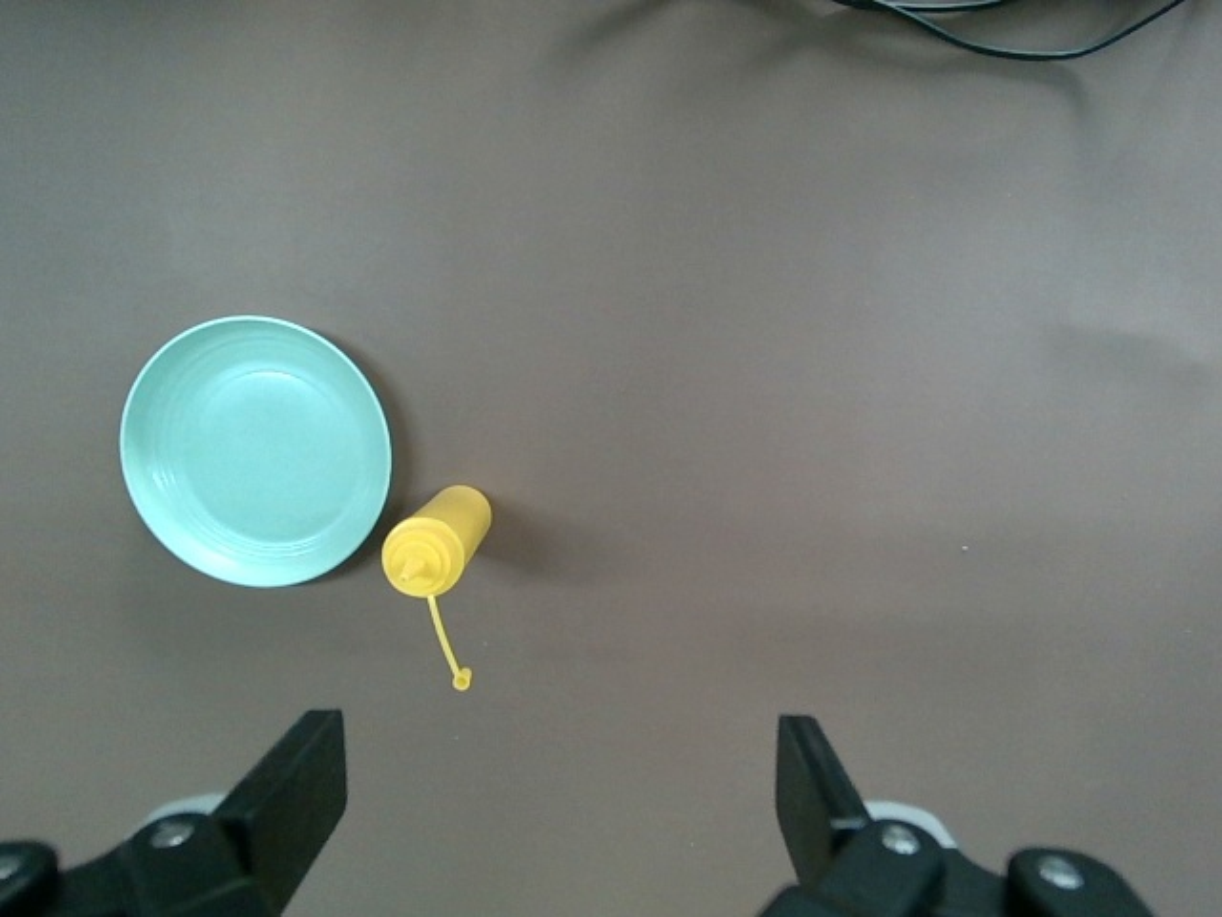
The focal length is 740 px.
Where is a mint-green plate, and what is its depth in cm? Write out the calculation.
Pixel: (252, 434)
Edge pixels: (121, 451), (390, 451)
Size in the image = 390 - 121 = 269 px
Actual size ≈ 20.1 cm
Distance = focal length · actual size / size in the image = 740 · 20.1 / 269 = 55.3 cm
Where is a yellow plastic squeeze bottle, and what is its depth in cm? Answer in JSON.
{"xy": [430, 545], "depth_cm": 42.3}
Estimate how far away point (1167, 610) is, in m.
0.575
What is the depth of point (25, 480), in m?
0.570
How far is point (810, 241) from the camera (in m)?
0.541
